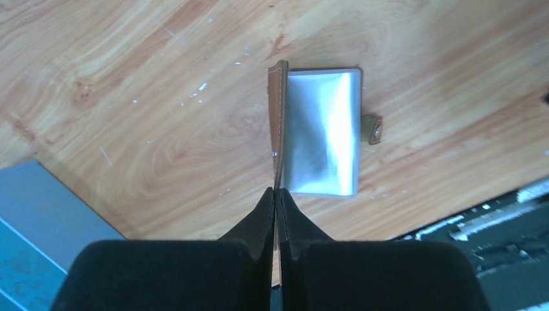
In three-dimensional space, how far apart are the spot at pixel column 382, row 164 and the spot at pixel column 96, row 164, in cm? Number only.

28.7

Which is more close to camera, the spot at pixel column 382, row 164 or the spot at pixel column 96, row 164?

spot at pixel column 382, row 164

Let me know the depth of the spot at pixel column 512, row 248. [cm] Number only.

24.9

